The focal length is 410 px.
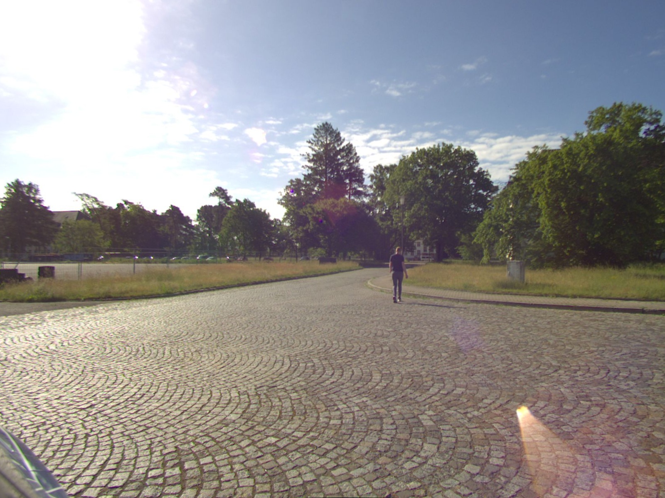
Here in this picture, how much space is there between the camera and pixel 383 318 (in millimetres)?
10385

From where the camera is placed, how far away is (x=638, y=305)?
1171 cm

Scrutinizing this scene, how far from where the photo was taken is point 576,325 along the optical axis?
8949 mm

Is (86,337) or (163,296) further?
(163,296)

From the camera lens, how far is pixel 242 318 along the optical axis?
10568 mm

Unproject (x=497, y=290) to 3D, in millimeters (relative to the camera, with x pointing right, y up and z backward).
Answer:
(6444, -1575, -15922)

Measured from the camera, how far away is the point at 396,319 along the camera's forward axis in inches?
406

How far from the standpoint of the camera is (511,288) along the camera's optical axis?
15.7m

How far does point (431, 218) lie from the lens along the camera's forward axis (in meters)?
55.4

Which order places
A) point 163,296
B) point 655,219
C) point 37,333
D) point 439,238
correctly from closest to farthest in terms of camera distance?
point 37,333 < point 163,296 < point 655,219 < point 439,238

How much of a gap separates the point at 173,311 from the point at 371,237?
61441 mm

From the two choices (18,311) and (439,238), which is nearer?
(18,311)

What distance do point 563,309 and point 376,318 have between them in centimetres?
615

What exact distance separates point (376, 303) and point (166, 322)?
6.84 meters

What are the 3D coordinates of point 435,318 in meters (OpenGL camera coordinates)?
(2.60, -1.72, -10.37)

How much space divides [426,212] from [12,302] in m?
53.9

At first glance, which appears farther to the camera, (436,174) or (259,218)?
(259,218)

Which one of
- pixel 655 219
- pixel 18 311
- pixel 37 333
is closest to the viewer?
pixel 37 333

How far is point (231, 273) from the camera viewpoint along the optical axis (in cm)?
3008

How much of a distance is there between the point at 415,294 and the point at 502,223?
1741cm

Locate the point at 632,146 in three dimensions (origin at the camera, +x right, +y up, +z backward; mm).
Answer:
(21538, 7148, -28905)

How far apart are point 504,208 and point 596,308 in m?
26.5

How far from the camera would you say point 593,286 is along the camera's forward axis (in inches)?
573
